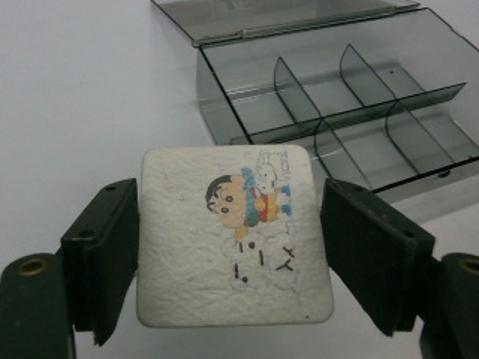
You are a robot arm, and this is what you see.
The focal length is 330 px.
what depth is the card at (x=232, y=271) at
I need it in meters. 0.090 m
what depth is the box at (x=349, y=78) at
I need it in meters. 0.251 m
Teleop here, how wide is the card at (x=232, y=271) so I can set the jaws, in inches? 2.1 in
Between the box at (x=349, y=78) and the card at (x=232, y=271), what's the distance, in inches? 8.6 in
